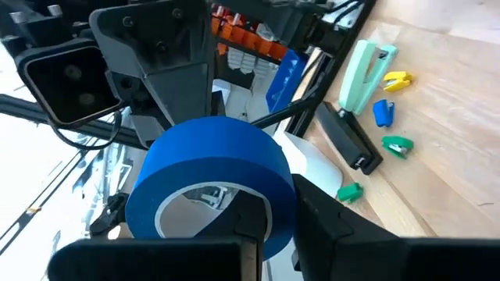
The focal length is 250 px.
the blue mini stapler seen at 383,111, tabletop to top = 22 mm
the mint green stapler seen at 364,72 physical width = 55 mm
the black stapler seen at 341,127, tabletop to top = 53 mm
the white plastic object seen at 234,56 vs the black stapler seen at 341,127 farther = the white plastic object
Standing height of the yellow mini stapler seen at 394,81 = 16 mm
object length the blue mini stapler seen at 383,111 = 39 mm
